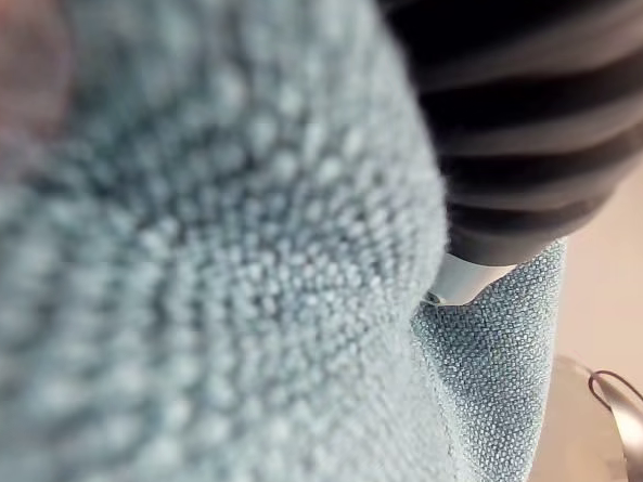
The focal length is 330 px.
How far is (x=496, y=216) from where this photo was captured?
73 mm

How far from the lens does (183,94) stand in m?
0.054

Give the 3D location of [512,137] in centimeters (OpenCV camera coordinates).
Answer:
(3.7, -2.0, 6.5)

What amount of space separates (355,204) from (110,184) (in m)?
0.044

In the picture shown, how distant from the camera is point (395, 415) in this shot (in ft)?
0.259

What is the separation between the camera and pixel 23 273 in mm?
49

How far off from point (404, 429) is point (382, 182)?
62mm

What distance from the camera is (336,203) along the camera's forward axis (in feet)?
0.215

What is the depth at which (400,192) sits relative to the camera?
7.4 cm

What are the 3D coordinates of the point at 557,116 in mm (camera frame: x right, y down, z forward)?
(41, -21, 57)

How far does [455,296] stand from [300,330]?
5.2 cm

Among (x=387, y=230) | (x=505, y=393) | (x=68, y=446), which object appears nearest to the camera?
(x=68, y=446)

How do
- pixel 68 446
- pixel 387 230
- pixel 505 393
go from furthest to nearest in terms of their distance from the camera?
pixel 505 393 → pixel 387 230 → pixel 68 446

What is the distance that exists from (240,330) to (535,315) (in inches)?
4.29

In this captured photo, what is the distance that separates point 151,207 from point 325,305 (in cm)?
3.9

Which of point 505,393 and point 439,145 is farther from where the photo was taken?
point 505,393

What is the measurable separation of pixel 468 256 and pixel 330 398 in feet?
0.159

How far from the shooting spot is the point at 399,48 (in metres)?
0.064

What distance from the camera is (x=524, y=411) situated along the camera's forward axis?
101 mm

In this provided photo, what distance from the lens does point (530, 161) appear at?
6.3 cm

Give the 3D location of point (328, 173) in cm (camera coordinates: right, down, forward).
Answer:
(0.1, -1.3, 6.3)

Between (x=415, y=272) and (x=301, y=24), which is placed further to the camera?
(x=415, y=272)
